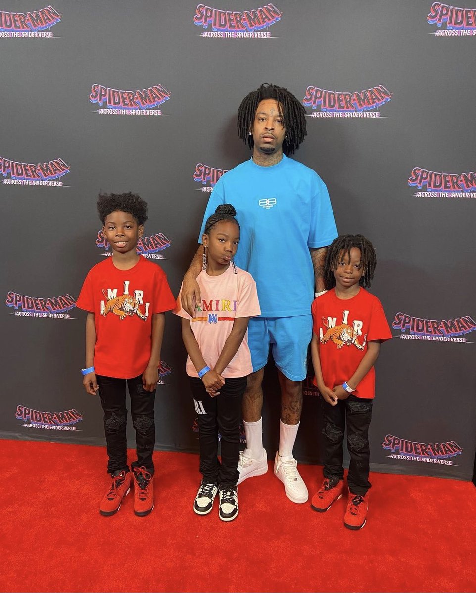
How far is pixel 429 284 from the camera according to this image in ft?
7.57

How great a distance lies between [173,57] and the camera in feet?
7.43

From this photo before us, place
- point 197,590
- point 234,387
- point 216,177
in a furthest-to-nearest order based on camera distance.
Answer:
point 216,177 → point 234,387 → point 197,590

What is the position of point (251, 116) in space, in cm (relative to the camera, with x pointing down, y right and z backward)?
(-88, 7, -211)

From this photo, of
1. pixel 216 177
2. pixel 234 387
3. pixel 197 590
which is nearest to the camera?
pixel 197 590

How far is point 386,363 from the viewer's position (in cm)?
240

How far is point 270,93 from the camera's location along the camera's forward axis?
2.07 m

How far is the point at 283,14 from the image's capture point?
2152mm

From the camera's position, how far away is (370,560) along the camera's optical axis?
1.82m

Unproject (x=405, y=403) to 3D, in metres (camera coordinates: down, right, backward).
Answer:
(0.60, 0.94, -2.43)

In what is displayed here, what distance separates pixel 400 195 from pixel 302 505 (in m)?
1.66

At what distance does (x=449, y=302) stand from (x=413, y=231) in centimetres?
44

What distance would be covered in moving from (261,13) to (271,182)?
2.89 ft

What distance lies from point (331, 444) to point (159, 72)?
83.8 inches

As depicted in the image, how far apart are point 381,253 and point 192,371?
1.18 meters

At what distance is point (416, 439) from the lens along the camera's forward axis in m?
2.45

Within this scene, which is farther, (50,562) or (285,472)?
(285,472)

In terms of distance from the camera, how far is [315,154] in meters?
2.28

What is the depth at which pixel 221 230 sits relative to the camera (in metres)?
1.87

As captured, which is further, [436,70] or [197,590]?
[436,70]

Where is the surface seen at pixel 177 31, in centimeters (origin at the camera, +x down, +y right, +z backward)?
(-138, -31, -224)

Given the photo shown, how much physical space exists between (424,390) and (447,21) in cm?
188

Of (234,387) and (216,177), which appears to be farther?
(216,177)
